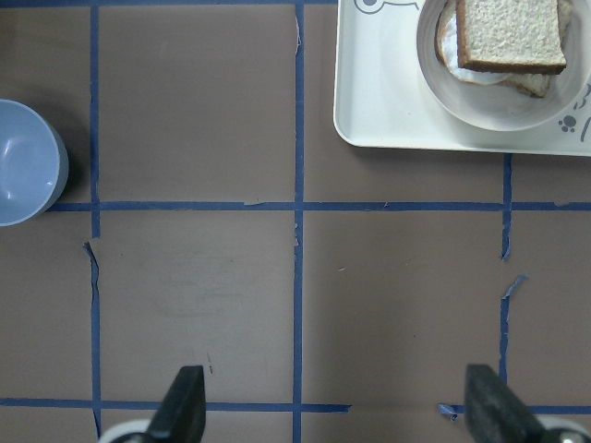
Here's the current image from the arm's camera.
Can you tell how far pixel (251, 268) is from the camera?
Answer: roughly 20.0 in
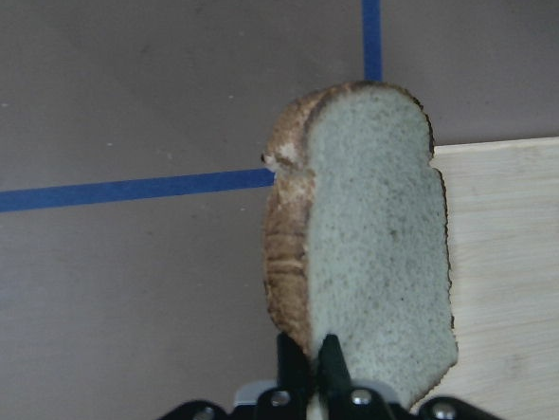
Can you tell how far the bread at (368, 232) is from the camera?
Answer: roughly 6.2 in
